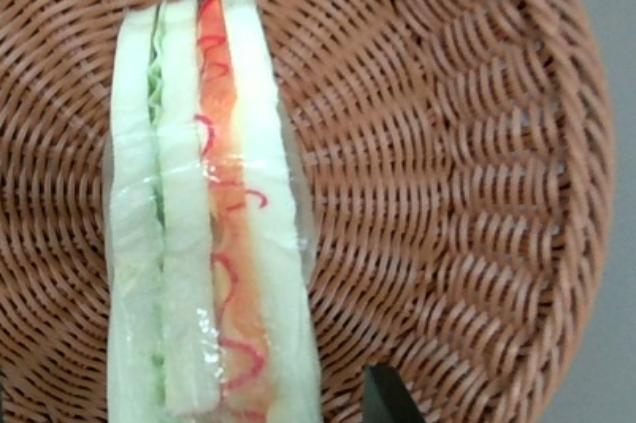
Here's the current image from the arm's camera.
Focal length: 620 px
Is the sandwich near (205, 249) less than 0.02 m from the gripper's fingertips? True or false? Answer: False.
